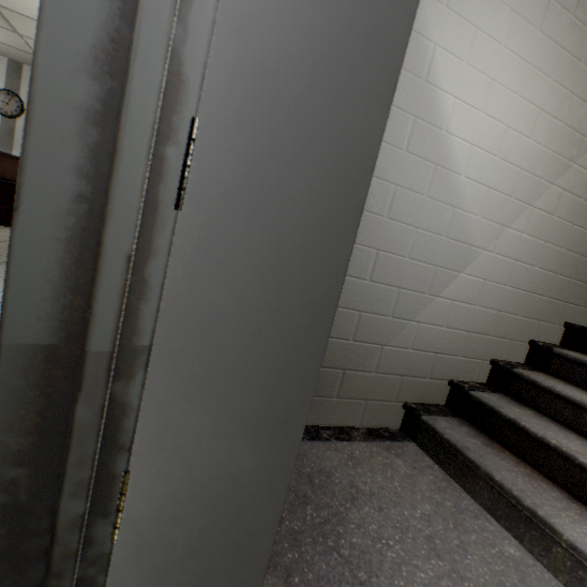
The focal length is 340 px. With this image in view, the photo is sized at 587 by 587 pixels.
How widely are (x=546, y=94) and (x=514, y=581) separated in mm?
2350

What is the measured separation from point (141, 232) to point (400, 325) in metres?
1.55

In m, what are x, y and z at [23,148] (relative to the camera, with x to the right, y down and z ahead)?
(-0.44, -0.24, 0.59)

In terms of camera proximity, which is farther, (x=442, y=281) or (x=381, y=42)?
(x=442, y=281)

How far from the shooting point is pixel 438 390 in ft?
6.91

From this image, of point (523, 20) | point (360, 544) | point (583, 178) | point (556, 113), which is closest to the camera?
point (360, 544)

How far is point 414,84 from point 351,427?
182 centimetres

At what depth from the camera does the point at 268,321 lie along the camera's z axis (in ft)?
2.49

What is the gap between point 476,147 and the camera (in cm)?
182

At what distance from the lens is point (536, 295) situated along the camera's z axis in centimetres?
220

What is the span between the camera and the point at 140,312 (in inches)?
27.4

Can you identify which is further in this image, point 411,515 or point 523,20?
point 523,20

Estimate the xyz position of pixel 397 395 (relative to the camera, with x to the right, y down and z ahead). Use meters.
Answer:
(0.63, 0.61, 2.01)

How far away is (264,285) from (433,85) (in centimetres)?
155

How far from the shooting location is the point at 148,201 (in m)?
0.66

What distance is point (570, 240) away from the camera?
2200 millimetres

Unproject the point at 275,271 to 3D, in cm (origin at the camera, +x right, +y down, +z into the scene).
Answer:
(-4, -5, 74)

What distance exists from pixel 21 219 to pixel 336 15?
0.69 meters

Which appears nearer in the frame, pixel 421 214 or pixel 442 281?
pixel 421 214

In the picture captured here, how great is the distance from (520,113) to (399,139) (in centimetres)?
81

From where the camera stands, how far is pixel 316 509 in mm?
1262

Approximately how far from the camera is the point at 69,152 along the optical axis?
608mm

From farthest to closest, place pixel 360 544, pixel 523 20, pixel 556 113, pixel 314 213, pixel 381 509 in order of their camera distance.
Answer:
1. pixel 556 113
2. pixel 523 20
3. pixel 381 509
4. pixel 360 544
5. pixel 314 213
